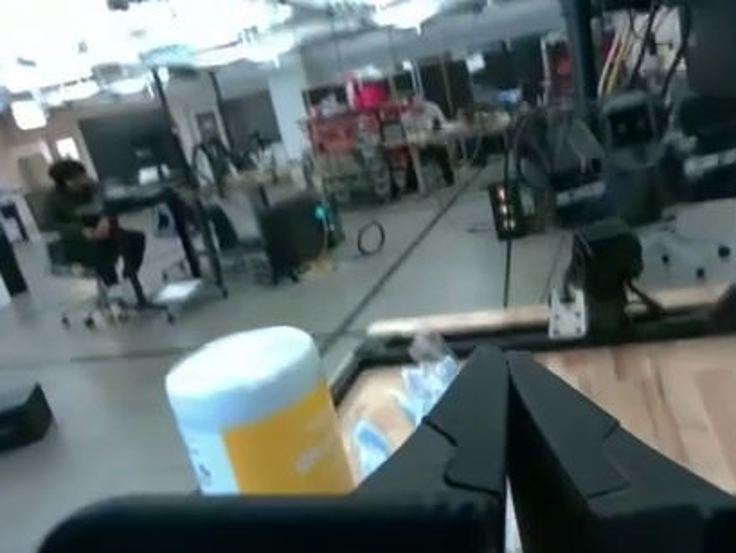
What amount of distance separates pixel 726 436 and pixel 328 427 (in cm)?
40.0

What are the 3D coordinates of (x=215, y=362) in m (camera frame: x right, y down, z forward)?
(-0.110, 0.063, 0.446)

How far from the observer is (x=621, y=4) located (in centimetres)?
116.8

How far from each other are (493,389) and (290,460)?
355 mm

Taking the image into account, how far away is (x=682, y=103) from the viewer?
127.1cm

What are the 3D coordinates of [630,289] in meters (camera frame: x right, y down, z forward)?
(0.368, 0.018, 0.774)

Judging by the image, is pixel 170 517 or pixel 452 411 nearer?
pixel 170 517

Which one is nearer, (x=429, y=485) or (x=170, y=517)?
(x=170, y=517)

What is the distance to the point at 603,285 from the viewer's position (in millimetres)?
768

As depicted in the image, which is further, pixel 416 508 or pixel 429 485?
pixel 429 485

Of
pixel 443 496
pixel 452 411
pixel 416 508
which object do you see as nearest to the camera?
pixel 416 508

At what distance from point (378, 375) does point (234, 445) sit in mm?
477

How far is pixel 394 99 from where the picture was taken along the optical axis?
5.370 m

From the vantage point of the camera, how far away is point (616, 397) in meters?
0.652

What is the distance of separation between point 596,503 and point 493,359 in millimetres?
45

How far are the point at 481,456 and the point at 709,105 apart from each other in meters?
1.364

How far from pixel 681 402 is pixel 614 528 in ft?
2.145

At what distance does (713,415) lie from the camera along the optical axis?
57.1 cm

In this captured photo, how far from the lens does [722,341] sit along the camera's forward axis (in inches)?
27.56

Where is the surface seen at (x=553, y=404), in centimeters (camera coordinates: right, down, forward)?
(2.6, 1.8, 7.9)

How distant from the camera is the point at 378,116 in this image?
540.2 centimetres

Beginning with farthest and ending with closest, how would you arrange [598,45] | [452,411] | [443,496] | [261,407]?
[598,45] → [261,407] → [452,411] → [443,496]

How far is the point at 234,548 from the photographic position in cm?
3.7
